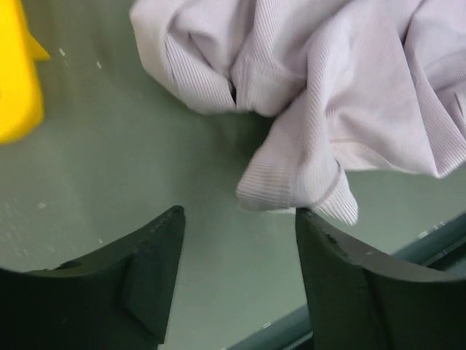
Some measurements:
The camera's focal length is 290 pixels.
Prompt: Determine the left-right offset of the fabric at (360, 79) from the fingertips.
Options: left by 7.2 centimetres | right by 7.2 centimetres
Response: right by 7.2 centimetres

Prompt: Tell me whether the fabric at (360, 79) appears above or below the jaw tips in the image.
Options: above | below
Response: above

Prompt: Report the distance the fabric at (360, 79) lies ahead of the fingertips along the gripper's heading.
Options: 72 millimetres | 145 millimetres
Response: 72 millimetres

